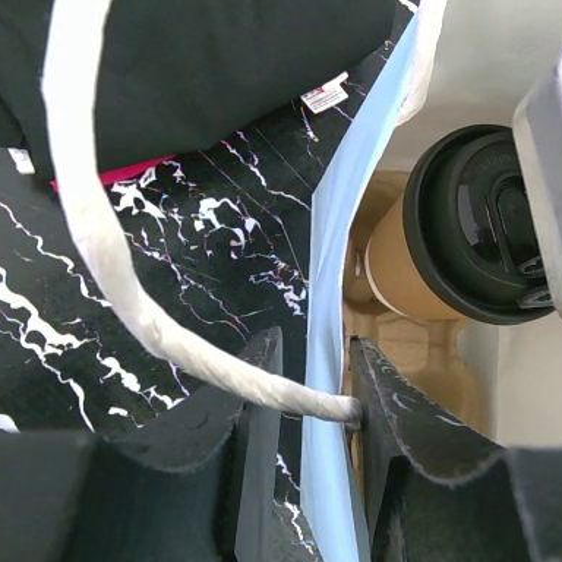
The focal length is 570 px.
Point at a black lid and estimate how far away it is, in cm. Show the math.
Position in the image: (466, 207)
Edge pixels: (447, 136), (491, 322)
Size in pixels = sqrt((491 - 447)^2 + (322 - 136)^2) = 191 px
Actual size: about 8.2 cm
Distance = focal length * actual size / size in pixels = 570 * 8.2 / 191 = 24.5 cm
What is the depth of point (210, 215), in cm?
38.6
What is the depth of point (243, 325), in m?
0.378
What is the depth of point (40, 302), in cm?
35.7
